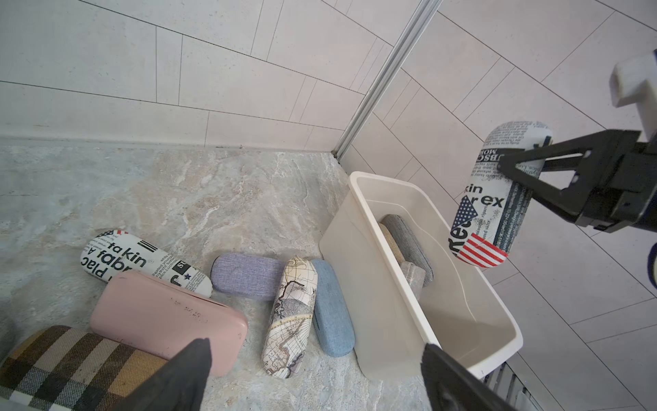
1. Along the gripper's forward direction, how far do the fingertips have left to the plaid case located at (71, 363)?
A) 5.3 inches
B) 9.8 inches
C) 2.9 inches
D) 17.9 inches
C
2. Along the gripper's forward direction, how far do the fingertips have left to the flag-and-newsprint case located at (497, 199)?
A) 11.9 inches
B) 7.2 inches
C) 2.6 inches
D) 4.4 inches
B
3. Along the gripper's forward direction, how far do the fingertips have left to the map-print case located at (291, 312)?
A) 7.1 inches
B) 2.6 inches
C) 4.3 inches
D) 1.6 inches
A
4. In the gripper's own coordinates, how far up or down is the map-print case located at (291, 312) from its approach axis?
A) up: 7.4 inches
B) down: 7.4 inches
B
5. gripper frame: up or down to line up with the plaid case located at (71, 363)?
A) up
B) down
B
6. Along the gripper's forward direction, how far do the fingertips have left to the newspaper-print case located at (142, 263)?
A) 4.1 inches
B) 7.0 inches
B
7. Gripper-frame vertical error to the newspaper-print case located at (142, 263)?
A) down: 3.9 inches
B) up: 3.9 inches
A
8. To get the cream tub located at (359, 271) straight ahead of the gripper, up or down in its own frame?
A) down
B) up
A
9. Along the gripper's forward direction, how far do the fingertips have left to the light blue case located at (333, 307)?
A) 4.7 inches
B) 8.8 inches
B
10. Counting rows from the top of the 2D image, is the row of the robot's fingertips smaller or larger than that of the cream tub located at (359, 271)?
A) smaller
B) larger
B
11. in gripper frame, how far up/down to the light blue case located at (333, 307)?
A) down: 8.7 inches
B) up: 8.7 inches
A
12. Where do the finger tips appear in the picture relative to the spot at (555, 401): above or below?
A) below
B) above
B
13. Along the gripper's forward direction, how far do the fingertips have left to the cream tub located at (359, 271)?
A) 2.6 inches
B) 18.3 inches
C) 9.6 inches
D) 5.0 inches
C
